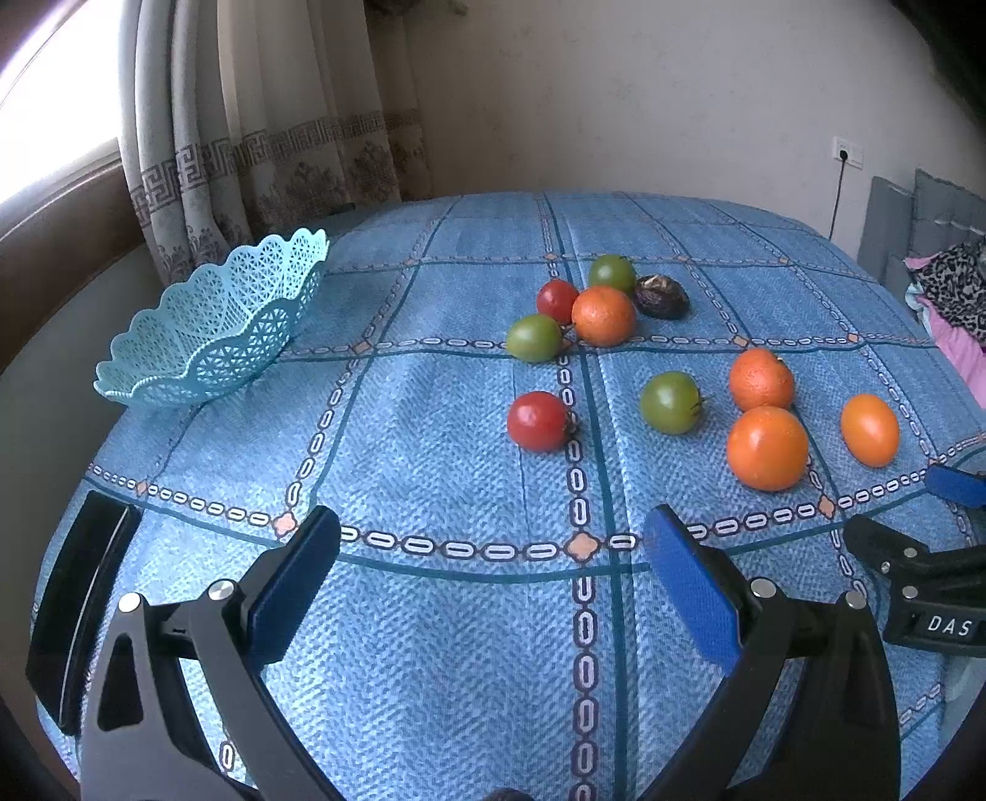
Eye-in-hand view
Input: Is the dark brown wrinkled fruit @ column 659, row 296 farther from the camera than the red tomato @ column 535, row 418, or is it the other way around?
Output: the dark brown wrinkled fruit
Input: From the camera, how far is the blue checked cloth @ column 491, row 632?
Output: 11.4 centimetres
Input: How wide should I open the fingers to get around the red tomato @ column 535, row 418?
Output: 2.6 centimetres
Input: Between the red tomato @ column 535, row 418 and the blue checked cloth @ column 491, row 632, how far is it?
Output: 8.7 centimetres
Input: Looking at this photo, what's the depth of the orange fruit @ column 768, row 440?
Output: 12.3 centimetres
